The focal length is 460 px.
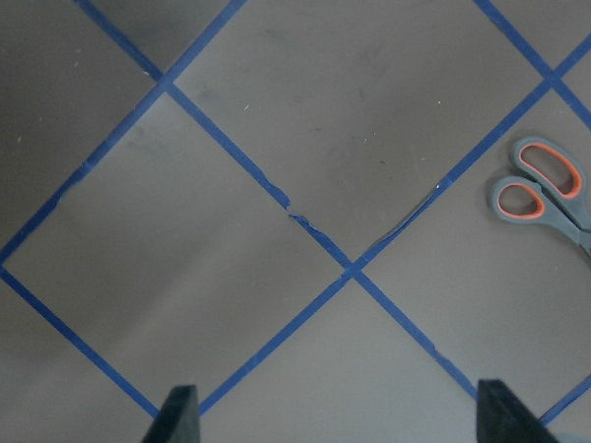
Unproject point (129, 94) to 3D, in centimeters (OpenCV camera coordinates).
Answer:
(-14.5, -11.1, 40.3)

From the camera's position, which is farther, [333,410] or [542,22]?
[333,410]

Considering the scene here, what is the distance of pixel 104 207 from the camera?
1.373 ft

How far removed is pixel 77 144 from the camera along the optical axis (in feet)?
1.349

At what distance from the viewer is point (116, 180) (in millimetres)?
415

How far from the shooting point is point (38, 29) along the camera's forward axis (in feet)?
1.308

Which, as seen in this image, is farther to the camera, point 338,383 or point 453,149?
point 338,383

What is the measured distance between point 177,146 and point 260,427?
11.02 inches

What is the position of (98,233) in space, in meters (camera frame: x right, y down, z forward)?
(-0.181, 0.011, 0.422)

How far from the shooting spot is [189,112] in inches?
15.90

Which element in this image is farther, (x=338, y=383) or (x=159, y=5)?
(x=338, y=383)

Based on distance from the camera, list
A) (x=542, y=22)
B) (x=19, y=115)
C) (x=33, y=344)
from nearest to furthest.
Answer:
(x=542, y=22) < (x=19, y=115) < (x=33, y=344)

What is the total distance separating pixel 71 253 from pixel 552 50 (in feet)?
1.514

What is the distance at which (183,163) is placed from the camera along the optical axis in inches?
16.15

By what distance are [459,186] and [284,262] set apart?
6.73 inches

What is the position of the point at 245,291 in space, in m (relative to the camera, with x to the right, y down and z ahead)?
(-0.046, 0.066, 0.425)

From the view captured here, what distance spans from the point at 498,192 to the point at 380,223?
10.4 cm

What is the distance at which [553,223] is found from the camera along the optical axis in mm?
397

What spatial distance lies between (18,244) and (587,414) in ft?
1.846

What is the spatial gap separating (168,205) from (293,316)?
0.153 meters

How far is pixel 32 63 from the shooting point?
40.3 centimetres

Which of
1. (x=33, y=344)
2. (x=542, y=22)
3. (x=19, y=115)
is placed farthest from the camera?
(x=33, y=344)

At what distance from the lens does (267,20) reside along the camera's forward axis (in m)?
0.390
